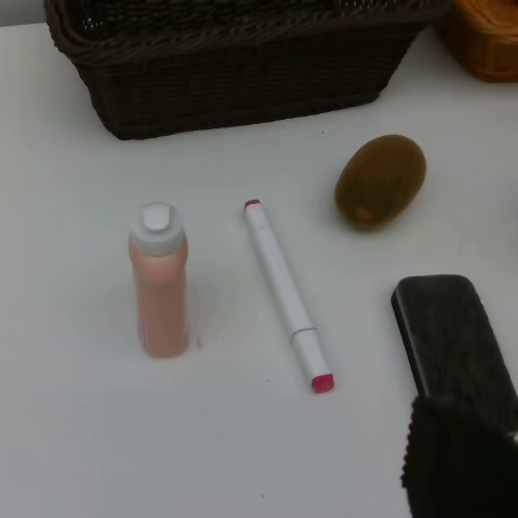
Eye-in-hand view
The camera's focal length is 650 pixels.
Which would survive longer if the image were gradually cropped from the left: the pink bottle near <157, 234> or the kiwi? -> The kiwi.
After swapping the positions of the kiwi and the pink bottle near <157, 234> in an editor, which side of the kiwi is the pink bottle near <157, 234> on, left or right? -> Right.
